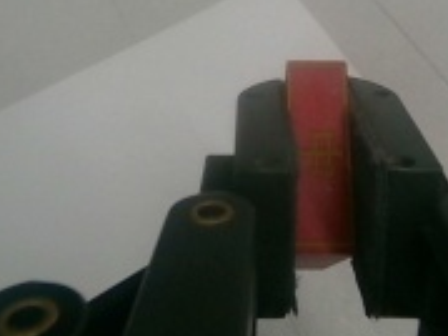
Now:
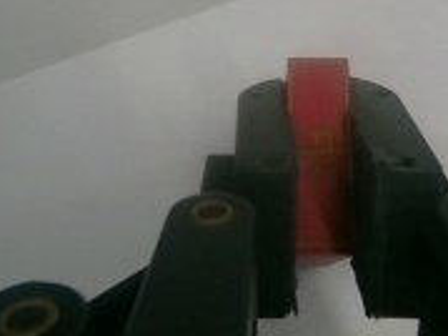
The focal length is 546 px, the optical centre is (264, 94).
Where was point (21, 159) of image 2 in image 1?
[1, 165]
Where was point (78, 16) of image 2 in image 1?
[34, 71]
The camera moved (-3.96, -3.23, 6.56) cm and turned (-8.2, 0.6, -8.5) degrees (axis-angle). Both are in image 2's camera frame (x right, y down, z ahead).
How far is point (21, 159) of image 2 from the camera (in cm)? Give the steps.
Match in image 1: (1, 165)
Lens distortion: small
Without the rotation = (1, 165) rotated by (8.2, -0.6, 8.5) degrees = (-7, 47)
Parallax in y = 47 - 159 = -112 px
Pixels from centre = 47 - 94 = -47 px
Depth = (focal length * move down - pixels from centre * move ahead) / parallax = (546 * (-3.23) - (-47) * 6.56) / (-112) = (-1763.58 - (-308.32)) / (-112) = -1455.26 / (-112) = 13.0 cm
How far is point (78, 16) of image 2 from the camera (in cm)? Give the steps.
Match in image 1: (34, 71)
Lens distortion: small
Without the rotation = (34, 71) rotated by (8.2, -0.6, 8.5) degrees = (34, -44)
Parallax in y = -44 - 16 = -60 px
Pixels from centre = -44 - 94 = -138 px
Depth = (focal length * move down - pixels from centre * move ahead) / parallax = (546 * (-3.23) - (-138) * 6.56) / (-60) = (-1763.58 - (-905.28)) / (-60) = -858.3 / (-60) = 14.3 cm
